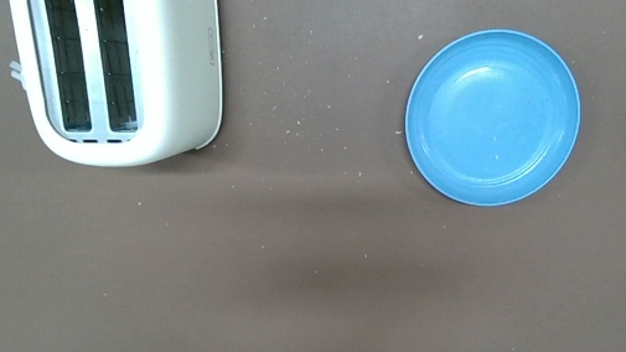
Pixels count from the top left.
The width across the blue plate at (493, 117) works out to 200 mm.
Looking at the blue plate at (493, 117) and the white two-slot toaster at (112, 34), what sits nearer the lens is the white two-slot toaster.
